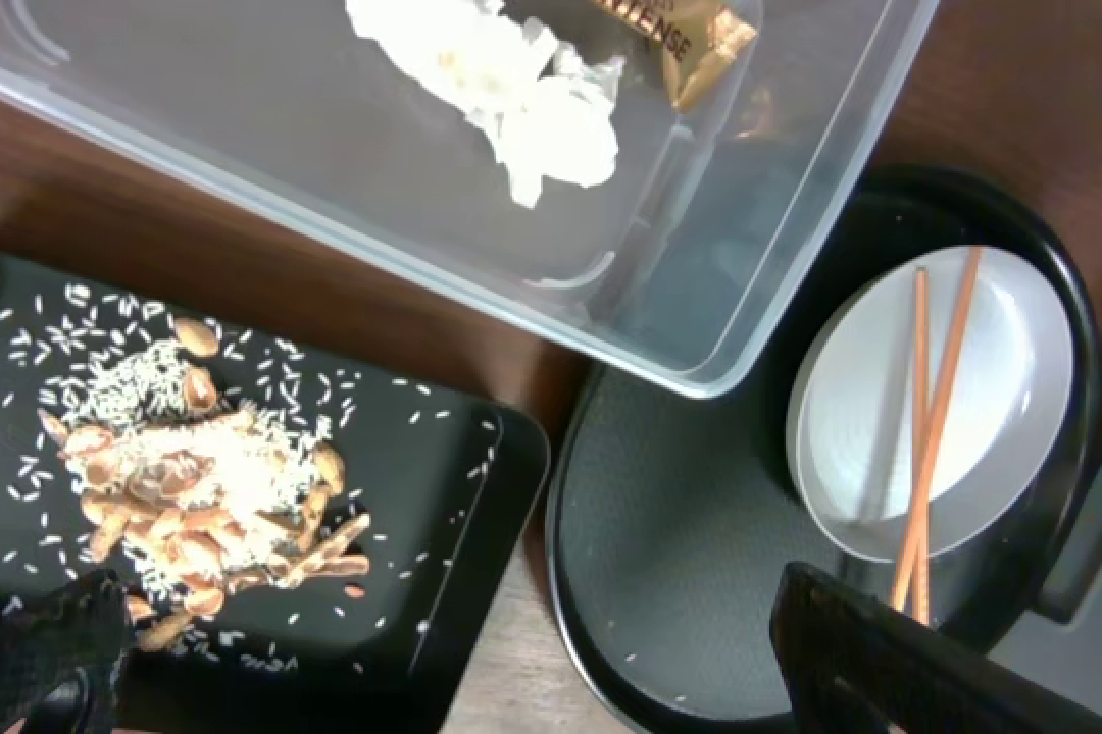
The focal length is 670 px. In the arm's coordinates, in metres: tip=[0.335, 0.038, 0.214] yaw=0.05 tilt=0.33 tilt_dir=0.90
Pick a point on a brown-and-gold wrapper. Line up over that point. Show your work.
Brown-and-gold wrapper: pixel (703, 33)
Going straight down, the gripper lands at: (348, 340)
Gap right in the picture ≈ 0.150 m
Gap up in the picture ≈ 0.136 m
Picture right, in the arm's axes = (cos(yaw), sin(yaw)) = (cos(0.05), sin(0.05)) = (0.999, 0.050)
Picture up, in the arm's axes = (-sin(yaw), cos(yaw)) = (-0.050, 0.999)
Move = gap right · picture right + gap up · picture up = 0.150 · (0.999, 0.050) + 0.136 · (-0.050, 0.999) = (0.143, 0.143) m
New position = tip + move = (0.335, 0.038) + (0.143, 0.143) = (0.478, 0.181) m
Length of the move = √(0.143² + 0.143²) = 0.202 m
Lined up before the move (within 0.02 m)? 0.202 ≥ 0.02, so no
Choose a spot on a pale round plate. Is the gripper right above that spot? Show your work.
Pale round plate: pixel (847, 418)
Going straight down, the gripper lands at: (348, 340)
Gap right in the picture ≈ 0.283 m
Gap up in the picture ≈ -0.051 m
Picture right, in the arm's axes = (cos(yaw), sin(yaw)) = (cos(0.05), sin(0.05)) = (0.999, 0.050)
Picture up, in the arm's axes = (-sin(yaw), cos(yaw)) = (-0.050, 0.999)
Move = gap right · picture right + gap up · picture up = 0.283 · (0.999, 0.050) + (-0.051) · (-0.050, 0.999) = (0.285, -0.037) m
New position = tip + move = (0.335, 0.038) + (0.285, -0.037) = (0.620, 0.001) m
Length of the move = √(0.285² + (-0.037)²) = 0.287 m
Lined up (within 0.02 m)? 0.287 ≥ 0.02, so no
